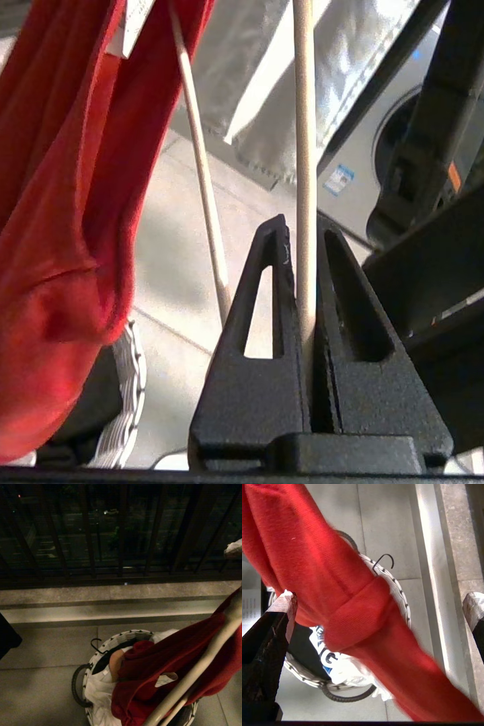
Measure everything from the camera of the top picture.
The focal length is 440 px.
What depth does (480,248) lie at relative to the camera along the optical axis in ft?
0.620

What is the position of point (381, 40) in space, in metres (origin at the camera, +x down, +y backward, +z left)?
(-0.296, -0.629, -0.205)

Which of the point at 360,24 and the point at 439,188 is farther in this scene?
the point at 360,24

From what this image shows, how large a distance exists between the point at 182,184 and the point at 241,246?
0.289m

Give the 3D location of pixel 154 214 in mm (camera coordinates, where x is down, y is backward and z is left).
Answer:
(-75, -1219, 243)

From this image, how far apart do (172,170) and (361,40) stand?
871 millimetres

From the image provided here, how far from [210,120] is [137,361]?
0.482 metres

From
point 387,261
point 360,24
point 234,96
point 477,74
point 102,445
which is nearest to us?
point 387,261

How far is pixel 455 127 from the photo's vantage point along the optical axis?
0.423m

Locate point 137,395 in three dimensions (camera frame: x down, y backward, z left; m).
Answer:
(0.184, -0.516, 0.125)

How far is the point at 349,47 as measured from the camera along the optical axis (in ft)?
2.090

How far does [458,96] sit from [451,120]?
0.024 m

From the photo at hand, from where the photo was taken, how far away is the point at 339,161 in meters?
1.519

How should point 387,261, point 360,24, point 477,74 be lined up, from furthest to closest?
1. point 360,24
2. point 477,74
3. point 387,261

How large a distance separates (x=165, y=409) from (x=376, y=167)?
1055 mm

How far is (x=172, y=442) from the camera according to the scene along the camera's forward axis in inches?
32.91

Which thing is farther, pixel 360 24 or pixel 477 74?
pixel 360 24

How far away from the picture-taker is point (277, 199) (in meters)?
1.564

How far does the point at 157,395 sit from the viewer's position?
886 millimetres

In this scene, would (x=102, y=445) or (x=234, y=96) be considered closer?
(x=102, y=445)

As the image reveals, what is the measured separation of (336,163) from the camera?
152.9cm

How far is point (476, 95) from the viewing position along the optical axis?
40.4 cm
